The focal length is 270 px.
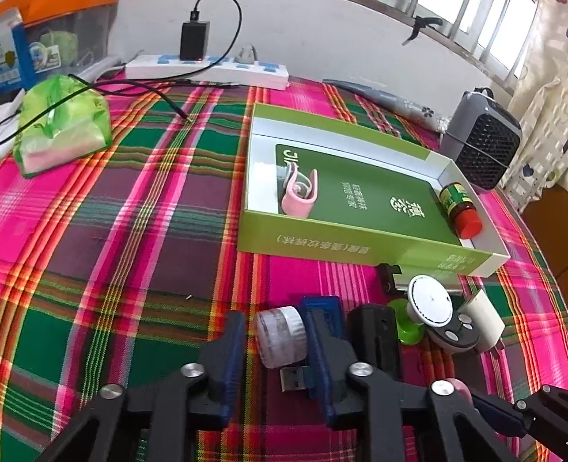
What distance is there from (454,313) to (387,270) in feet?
0.203

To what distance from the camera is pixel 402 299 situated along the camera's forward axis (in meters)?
0.162

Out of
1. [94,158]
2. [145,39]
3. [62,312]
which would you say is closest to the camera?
[62,312]

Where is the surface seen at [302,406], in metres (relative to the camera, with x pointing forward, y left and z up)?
(0.111, -0.010, -0.084)

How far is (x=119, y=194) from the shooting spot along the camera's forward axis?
17.1cm

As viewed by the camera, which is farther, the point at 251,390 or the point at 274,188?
the point at 274,188

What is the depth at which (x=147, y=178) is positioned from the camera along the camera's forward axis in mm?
187

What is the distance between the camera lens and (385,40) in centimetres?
49.5

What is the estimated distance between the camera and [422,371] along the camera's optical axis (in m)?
0.136

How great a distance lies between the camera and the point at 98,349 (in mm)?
102

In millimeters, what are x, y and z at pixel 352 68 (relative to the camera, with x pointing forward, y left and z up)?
(552, -165, 388)

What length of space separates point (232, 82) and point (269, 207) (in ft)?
0.838

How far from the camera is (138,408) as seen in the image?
0.191 feet

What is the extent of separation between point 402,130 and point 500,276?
0.928 ft

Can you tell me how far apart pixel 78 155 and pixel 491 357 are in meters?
0.382

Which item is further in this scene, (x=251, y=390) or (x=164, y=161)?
(x=164, y=161)

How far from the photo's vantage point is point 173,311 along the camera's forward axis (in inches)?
5.04

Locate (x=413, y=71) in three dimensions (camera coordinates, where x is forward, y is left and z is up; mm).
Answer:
(550, -330, 409)

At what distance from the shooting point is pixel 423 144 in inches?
14.78

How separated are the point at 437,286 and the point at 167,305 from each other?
0.154 meters

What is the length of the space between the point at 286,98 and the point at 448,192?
0.250 metres

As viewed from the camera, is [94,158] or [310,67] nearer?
[94,158]

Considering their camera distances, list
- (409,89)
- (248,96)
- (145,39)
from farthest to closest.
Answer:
(409,89), (145,39), (248,96)
